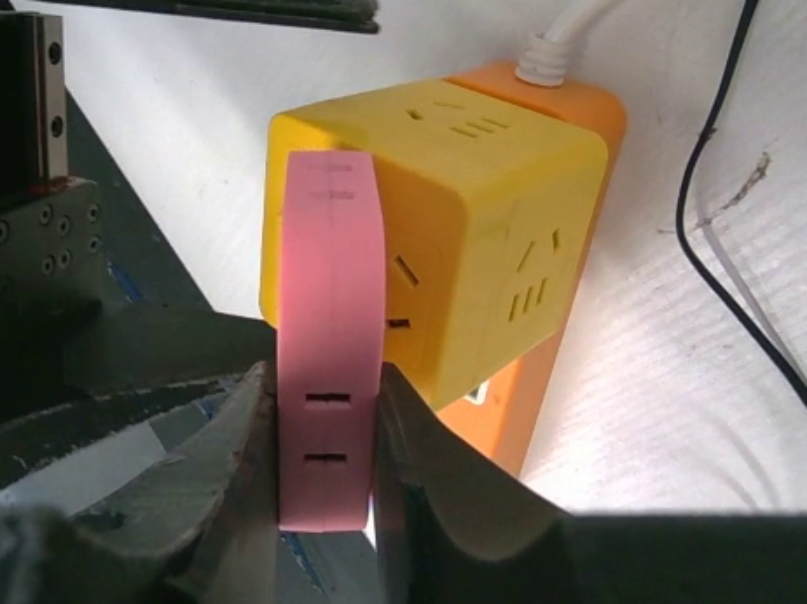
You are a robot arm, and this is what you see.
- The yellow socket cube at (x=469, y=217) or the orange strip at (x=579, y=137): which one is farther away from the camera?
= orange strip
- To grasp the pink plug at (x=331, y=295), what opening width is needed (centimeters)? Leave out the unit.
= 1.7
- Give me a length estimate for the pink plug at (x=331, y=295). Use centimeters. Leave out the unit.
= 6.9
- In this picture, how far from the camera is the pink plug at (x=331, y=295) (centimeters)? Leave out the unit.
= 12.0
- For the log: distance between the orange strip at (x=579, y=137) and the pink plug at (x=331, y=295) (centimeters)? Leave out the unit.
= 9.3
